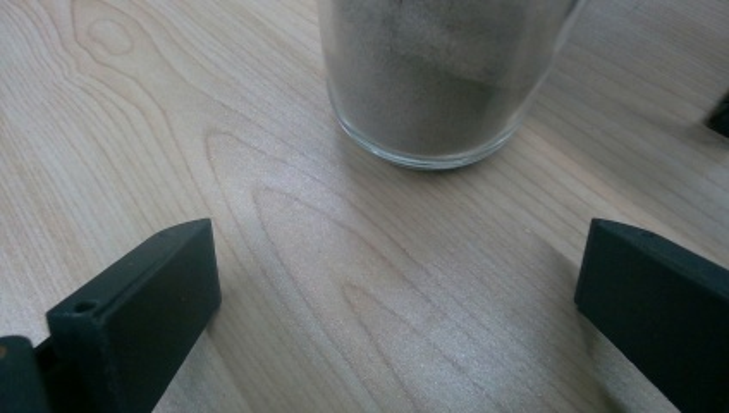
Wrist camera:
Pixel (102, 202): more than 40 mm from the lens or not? Yes.
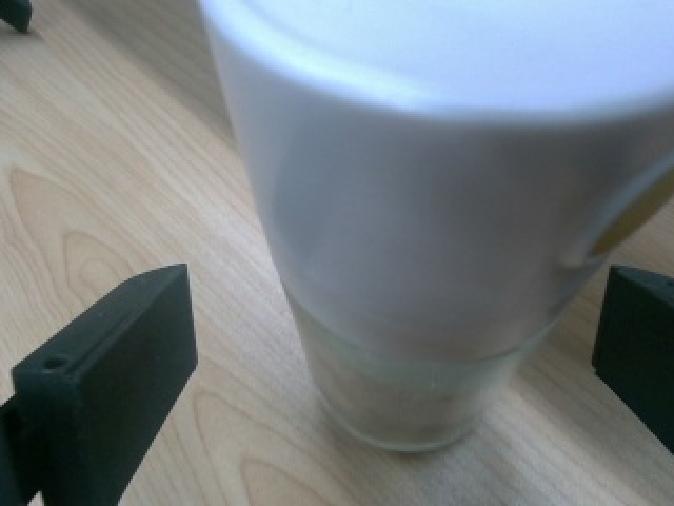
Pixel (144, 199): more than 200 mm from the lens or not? No.
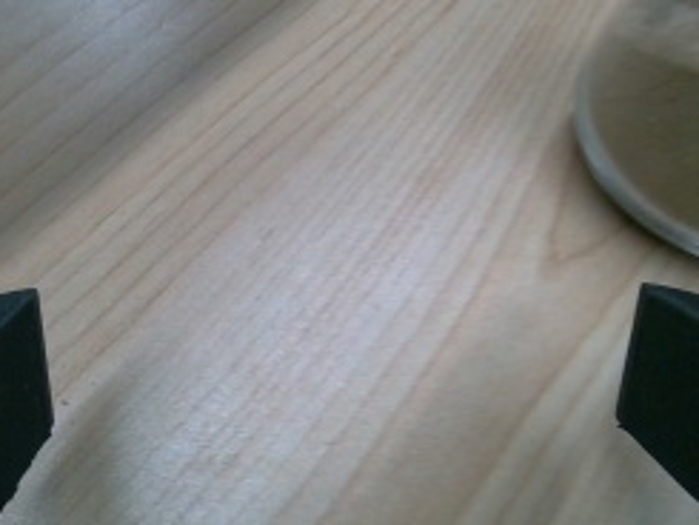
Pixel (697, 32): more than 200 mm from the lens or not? No.
